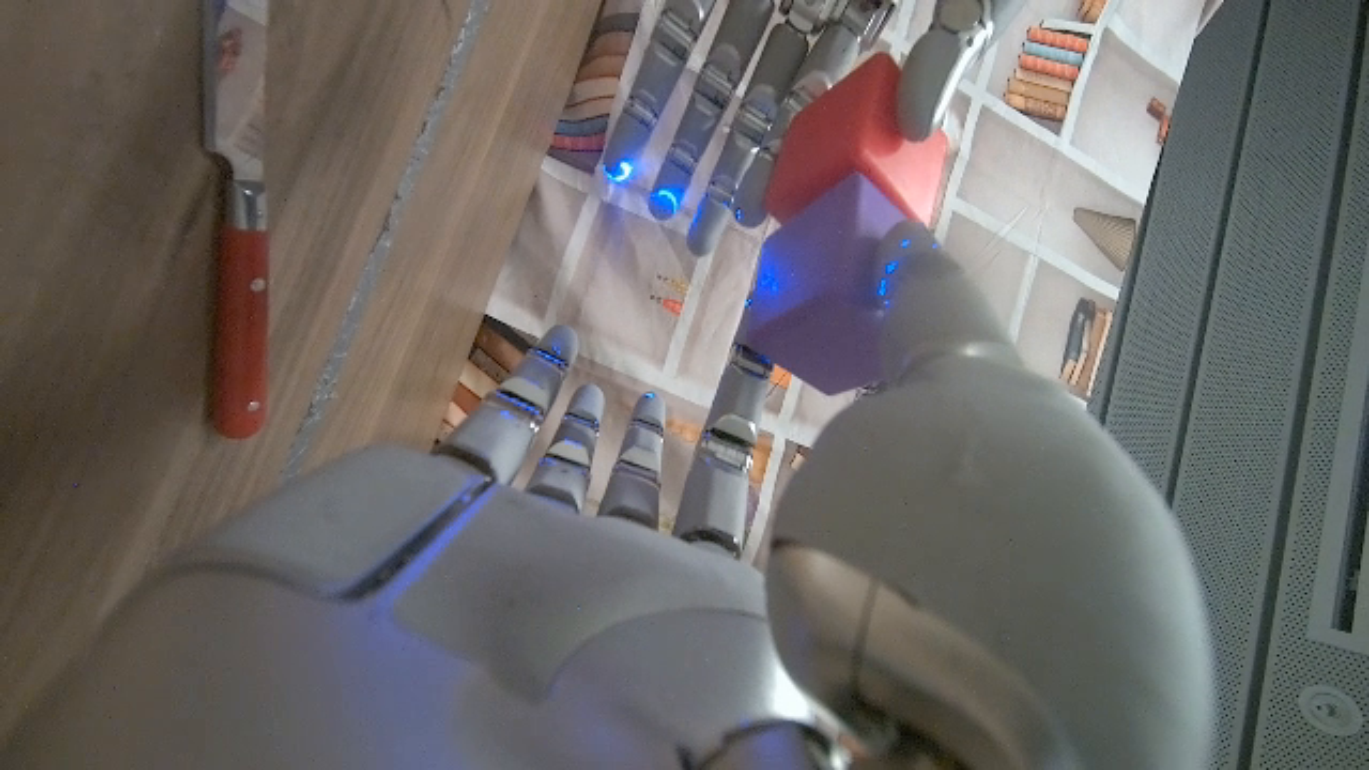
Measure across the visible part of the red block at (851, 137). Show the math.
Physical size ≈ 5.3 cm
Endpoints: (786, 137), (947, 139)
Size in the image = √((947 − 786)² + (139 − 137)²) = 161 px
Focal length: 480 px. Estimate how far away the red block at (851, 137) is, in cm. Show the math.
Depth = focal length × physical size / size in the image = 480 × 5.3 / 161 = 15.8 cm
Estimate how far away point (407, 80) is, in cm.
24.5
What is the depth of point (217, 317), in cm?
17.9
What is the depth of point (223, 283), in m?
0.174
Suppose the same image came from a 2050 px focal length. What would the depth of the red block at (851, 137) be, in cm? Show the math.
Depth = focal length × physical size / size in the image = 2050 × 5.3 / 161 = 67.5 cm
